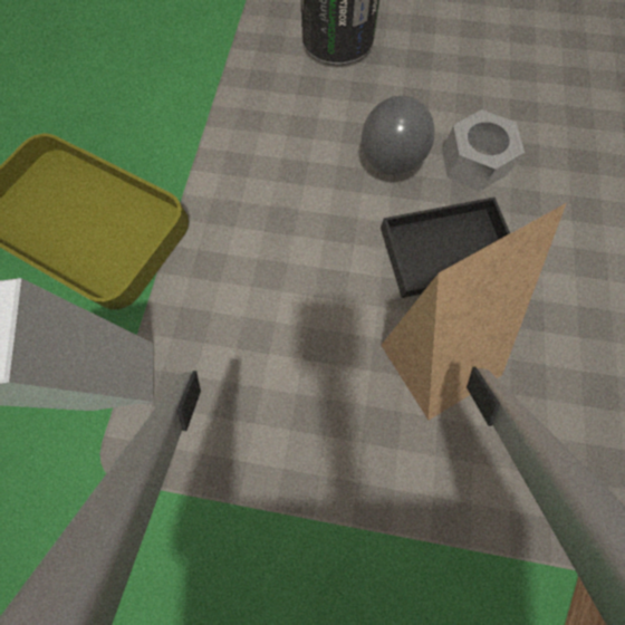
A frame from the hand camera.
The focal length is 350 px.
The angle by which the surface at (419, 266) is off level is 0 degrees.
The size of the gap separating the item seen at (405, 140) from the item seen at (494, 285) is 0.081 metres.
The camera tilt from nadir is 18 degrees.
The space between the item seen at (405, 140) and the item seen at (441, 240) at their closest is 0.026 metres.
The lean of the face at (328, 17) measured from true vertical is 0 degrees.
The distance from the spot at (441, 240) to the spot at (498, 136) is 0.077 metres.
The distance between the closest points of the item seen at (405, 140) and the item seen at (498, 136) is 0.014 metres.
